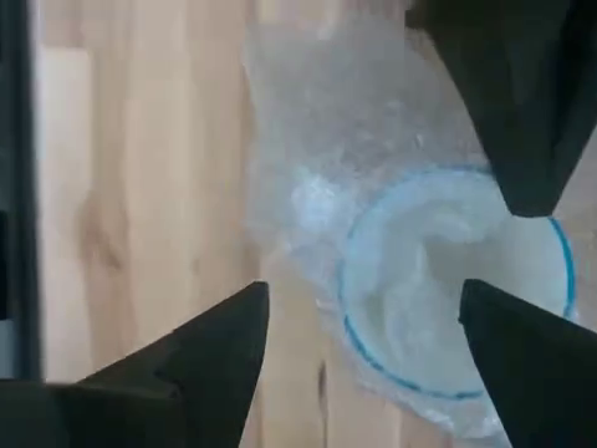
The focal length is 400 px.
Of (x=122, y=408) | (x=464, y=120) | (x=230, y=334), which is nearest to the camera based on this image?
(x=122, y=408)

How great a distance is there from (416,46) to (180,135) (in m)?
0.155

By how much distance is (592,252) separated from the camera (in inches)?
9.26

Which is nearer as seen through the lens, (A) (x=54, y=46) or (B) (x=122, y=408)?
(B) (x=122, y=408)

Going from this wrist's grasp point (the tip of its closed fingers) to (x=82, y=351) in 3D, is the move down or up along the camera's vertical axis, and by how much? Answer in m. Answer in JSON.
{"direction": "down", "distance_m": 0.062}

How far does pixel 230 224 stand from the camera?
254mm

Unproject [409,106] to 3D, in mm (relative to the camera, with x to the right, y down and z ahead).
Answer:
(69, -72, 244)

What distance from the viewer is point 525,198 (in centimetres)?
12.7

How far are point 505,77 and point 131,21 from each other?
0.766 ft

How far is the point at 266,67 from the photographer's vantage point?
25.1 centimetres

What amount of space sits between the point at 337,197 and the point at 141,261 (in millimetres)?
130

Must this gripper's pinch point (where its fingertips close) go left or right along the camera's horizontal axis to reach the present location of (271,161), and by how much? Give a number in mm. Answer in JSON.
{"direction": "left", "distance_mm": 34}

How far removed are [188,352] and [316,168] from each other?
0.633ft

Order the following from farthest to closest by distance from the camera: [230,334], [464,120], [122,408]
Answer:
[464,120]
[230,334]
[122,408]

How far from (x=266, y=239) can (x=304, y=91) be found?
0.309ft

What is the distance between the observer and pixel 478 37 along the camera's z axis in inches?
4.67

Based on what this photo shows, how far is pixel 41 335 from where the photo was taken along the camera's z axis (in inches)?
10.43

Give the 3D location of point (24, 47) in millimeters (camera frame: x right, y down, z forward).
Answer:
(-171, -110, 263)

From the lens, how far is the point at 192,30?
0.835 feet

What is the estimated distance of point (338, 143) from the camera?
0.248 meters

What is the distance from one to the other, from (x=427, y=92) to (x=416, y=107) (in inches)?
0.45

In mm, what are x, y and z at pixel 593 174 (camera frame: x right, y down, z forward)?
(182, -30, 235)

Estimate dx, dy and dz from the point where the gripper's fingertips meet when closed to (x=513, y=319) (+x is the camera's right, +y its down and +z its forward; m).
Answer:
(0.026, 0.000, -0.029)

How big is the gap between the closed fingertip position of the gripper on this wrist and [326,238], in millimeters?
141

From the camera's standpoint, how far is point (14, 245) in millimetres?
265

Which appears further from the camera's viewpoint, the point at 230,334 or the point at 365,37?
the point at 365,37
